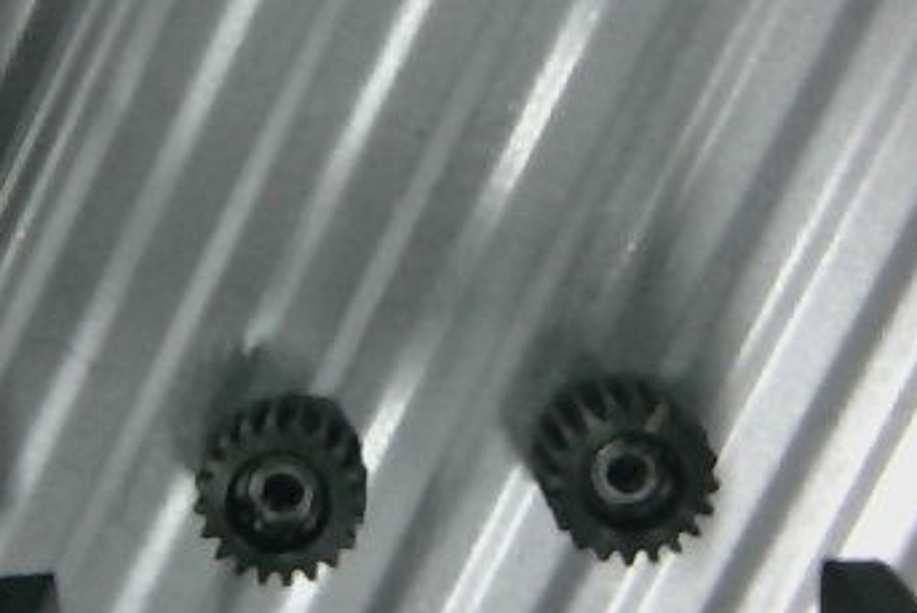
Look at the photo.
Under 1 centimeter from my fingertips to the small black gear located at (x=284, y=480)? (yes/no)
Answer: no
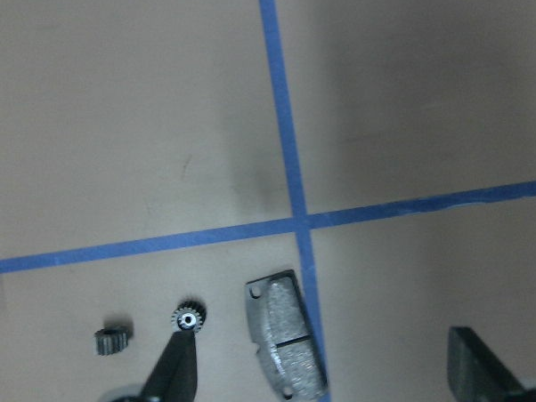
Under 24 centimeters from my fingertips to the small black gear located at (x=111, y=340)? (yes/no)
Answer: yes
